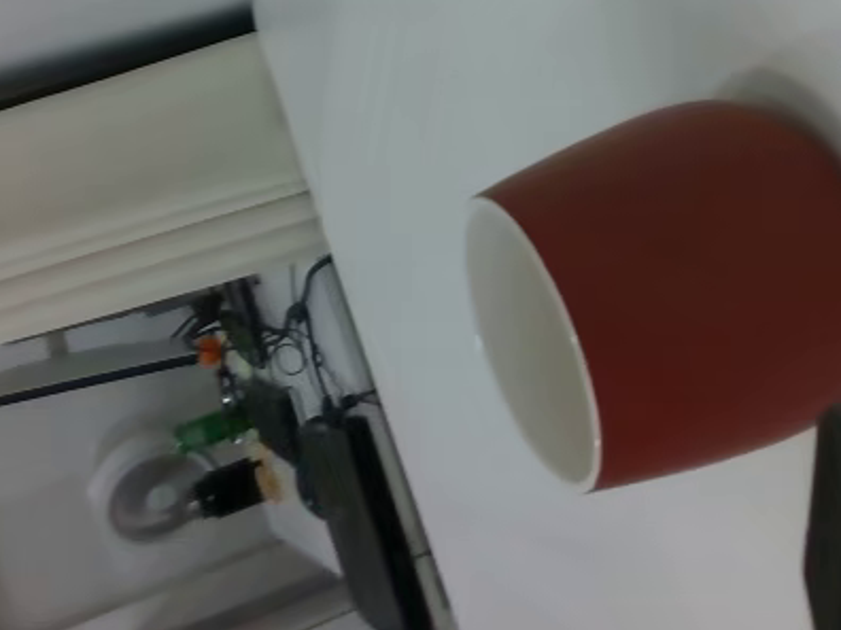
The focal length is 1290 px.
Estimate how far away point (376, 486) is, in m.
1.35
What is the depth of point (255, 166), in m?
0.93
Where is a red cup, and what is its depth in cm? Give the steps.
Pixel: (678, 274)
Endpoints: (624, 124), (734, 454)
Apparent size = √((734 - 624)² + (454 - 124)²) = 348 px
Actual size ≈ 8.7 cm
Depth = focal length · actual size / apparent size = 1290 · 8.7 / 348 = 32.2 cm
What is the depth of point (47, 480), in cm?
279.1
